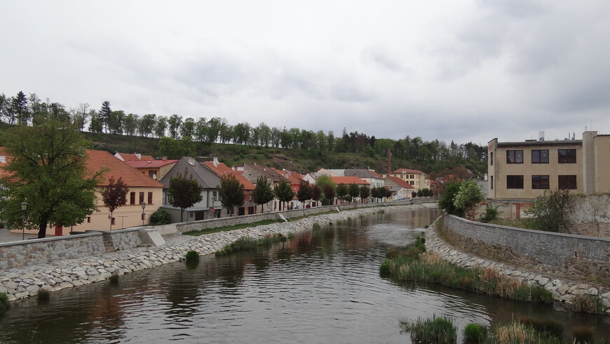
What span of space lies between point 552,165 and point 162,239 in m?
35.7

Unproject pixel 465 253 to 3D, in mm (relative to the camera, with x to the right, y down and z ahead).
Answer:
(11477, 5826, 27984)

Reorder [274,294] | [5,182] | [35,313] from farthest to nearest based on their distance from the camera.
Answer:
1. [5,182]
2. [274,294]
3. [35,313]

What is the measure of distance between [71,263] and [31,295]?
390 cm

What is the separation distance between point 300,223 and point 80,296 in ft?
123

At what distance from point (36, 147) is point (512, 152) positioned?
130 ft

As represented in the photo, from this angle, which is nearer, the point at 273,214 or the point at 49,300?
the point at 49,300

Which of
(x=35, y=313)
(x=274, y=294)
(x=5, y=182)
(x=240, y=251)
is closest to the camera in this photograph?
(x=35, y=313)

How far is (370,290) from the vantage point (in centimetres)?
2117

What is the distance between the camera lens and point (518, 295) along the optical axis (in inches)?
739

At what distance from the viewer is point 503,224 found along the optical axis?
98.2 ft

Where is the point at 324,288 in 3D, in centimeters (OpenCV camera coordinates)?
(110, 640, 2162)

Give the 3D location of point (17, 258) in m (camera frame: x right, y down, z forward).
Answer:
(-14.77, 4.46, 20.19)

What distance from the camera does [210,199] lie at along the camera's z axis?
171 feet

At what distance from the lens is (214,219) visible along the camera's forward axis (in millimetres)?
40656

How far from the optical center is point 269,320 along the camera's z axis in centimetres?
1609

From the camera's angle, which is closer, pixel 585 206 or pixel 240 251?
pixel 585 206

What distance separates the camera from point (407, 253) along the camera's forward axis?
29.6 metres

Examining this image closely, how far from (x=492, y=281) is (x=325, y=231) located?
32.5 meters

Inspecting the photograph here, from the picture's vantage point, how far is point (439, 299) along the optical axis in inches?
762

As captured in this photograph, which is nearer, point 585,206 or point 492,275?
point 492,275

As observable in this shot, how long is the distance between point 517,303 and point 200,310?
1459 centimetres

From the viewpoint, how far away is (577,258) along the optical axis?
1858 cm
